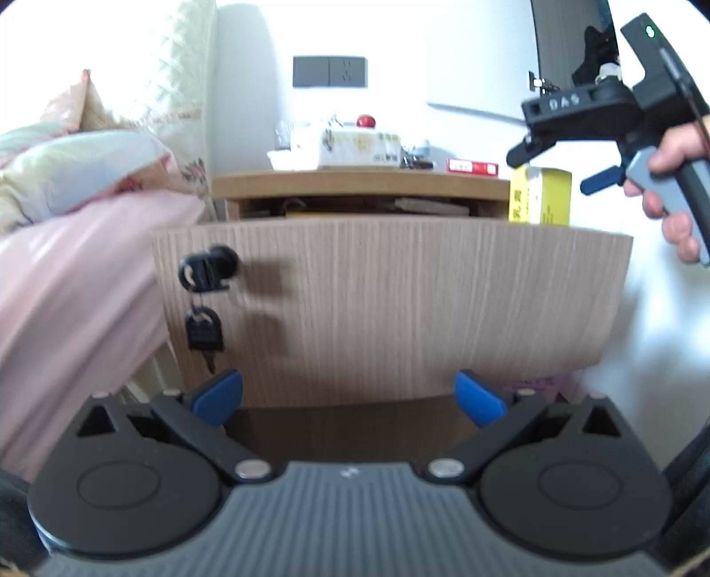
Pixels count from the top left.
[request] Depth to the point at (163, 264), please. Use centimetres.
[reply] approx. 18.3 centimetres
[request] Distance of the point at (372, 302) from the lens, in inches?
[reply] approx. 8.2 inches
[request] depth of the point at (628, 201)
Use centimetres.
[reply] approx. 44.9 centimetres
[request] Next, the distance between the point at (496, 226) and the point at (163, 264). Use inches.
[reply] approx. 8.5 inches
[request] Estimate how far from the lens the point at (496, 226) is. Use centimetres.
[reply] approx. 19.9 centimetres
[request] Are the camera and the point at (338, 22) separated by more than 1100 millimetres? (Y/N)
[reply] N
